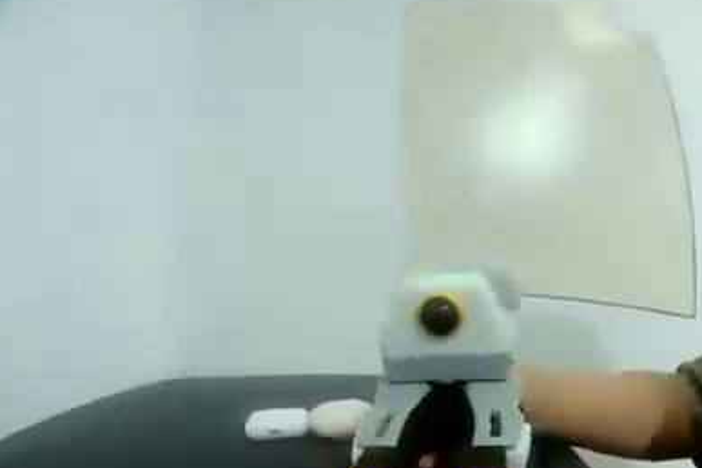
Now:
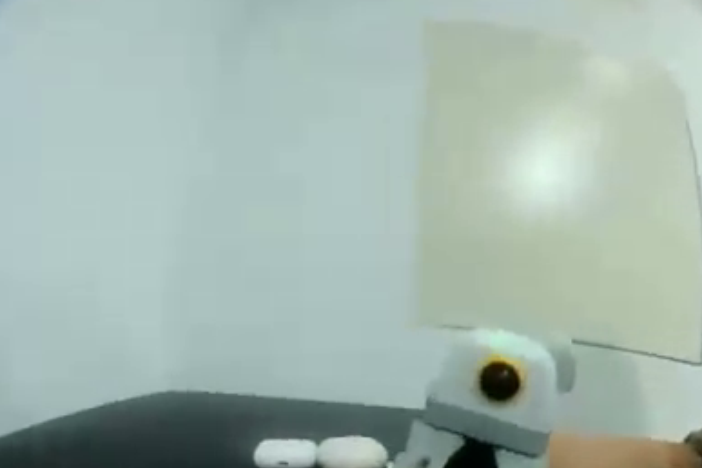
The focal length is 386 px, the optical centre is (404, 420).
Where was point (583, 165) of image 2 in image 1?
[561, 126]
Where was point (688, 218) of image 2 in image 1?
[672, 174]
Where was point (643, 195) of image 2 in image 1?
[624, 152]
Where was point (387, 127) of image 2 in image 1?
[362, 101]
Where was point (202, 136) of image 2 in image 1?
[178, 127]
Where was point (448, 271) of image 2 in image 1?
[433, 237]
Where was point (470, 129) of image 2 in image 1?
[446, 97]
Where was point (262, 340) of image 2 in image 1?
[252, 319]
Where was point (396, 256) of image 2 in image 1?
[379, 226]
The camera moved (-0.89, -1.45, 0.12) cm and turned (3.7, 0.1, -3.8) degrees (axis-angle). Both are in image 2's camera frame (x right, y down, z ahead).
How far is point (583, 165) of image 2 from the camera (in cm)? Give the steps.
Match in image 1: (561, 126)
Lens distortion: too large to triangulate
Depth by eye: about 55.7 cm
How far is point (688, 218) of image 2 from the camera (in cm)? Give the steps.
Match in image 1: (672, 174)
Lens distortion: too large to triangulate
Depth by eye: about 55.3 cm
